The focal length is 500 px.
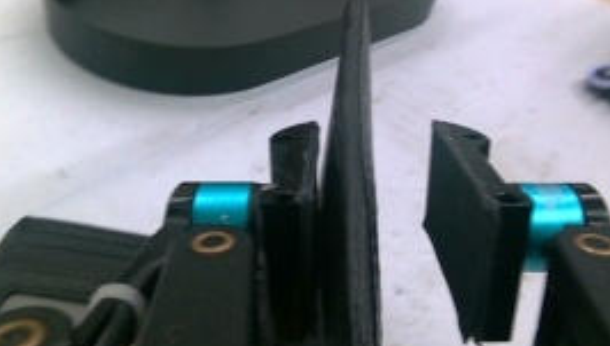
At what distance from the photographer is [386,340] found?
184 millimetres

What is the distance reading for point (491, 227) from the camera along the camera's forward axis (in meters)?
0.077

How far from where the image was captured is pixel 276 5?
1.143 feet

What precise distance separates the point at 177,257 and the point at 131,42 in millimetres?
194

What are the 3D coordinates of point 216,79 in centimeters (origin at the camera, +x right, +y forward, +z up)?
(-4.6, 26.0, 4.9)

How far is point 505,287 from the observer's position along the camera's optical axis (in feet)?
0.260

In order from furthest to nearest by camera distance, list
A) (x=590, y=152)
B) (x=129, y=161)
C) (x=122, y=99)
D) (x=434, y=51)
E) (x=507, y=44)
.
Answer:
(x=507, y=44), (x=434, y=51), (x=590, y=152), (x=122, y=99), (x=129, y=161)

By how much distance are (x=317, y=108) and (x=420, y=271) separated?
11.0cm

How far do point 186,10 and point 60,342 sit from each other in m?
0.296

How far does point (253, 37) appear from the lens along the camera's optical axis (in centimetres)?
31.4

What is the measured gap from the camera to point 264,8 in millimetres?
343

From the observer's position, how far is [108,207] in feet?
0.673

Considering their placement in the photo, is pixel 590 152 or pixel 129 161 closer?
pixel 129 161

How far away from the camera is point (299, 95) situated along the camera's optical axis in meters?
0.281

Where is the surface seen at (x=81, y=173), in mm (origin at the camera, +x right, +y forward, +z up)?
(-94, 215, 0)

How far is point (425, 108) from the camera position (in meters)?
0.294

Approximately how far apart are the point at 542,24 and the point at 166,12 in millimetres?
312

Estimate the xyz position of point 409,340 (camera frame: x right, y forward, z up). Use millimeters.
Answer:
(39, 185, -62)

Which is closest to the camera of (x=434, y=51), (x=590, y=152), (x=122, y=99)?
(x=122, y=99)

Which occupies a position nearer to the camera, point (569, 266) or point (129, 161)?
point (569, 266)

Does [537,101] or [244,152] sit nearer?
[244,152]

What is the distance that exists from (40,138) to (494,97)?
10.25 inches

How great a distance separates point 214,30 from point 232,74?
0.064 m
